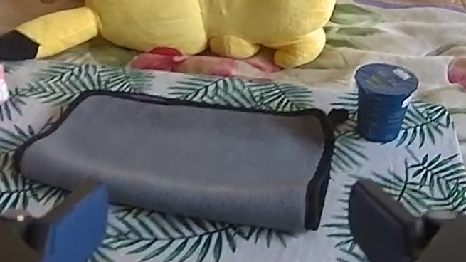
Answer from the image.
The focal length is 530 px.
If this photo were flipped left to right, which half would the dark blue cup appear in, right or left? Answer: Left.
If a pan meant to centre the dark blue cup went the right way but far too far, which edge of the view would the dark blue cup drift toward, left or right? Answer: Left.
